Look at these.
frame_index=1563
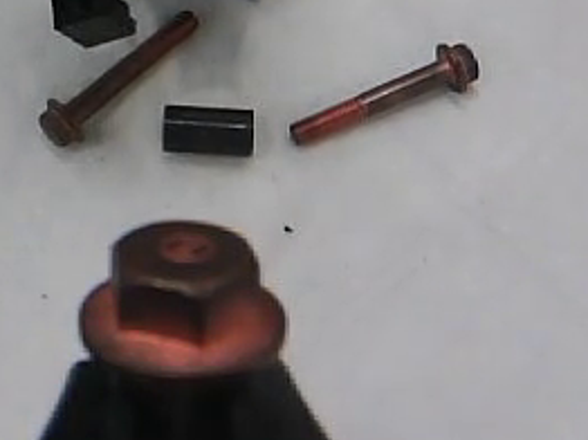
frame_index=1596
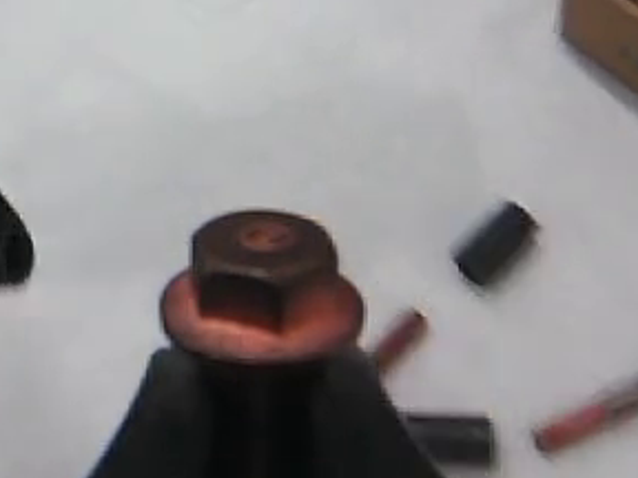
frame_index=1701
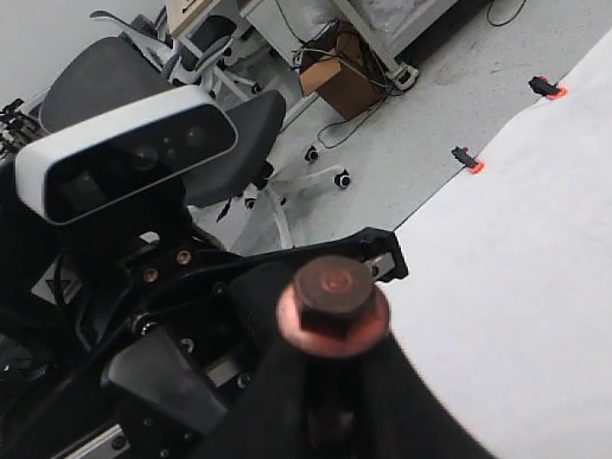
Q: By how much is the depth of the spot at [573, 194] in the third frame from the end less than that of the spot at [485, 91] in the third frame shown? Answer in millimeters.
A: 1639
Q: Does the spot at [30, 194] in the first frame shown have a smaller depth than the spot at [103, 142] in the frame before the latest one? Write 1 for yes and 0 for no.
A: 1
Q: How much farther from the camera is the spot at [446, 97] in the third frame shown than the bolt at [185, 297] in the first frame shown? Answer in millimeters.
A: 2139
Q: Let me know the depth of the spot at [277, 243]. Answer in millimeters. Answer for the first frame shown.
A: 420
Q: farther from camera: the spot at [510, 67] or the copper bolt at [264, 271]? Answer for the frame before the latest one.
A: spot at [510, 67]
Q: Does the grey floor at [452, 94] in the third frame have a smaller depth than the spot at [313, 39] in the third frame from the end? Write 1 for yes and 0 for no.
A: 0
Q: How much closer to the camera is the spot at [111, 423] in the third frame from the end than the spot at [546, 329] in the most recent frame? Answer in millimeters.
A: 422
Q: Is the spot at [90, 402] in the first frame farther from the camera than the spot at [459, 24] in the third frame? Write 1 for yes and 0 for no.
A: 0
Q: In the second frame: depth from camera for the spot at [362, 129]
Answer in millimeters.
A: 490
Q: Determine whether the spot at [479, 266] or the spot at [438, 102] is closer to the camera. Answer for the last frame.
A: spot at [479, 266]
